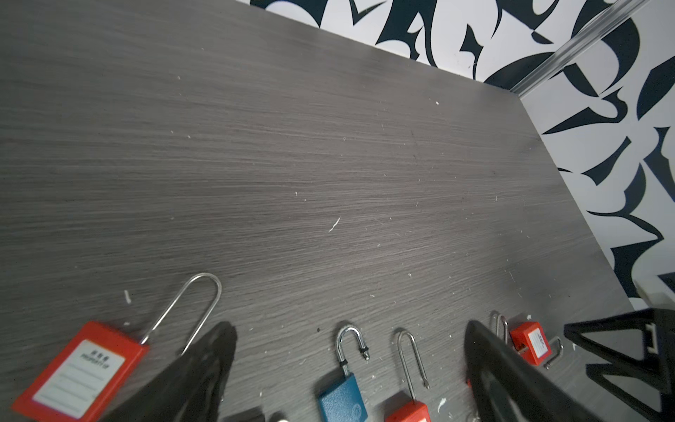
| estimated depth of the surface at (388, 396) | 0.234 meters. |
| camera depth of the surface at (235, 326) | 0.203 meters. |
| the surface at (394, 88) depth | 0.447 meters. |
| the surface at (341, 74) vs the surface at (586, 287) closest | The surface at (341, 74). |
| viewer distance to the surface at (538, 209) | 0.506 meters. |
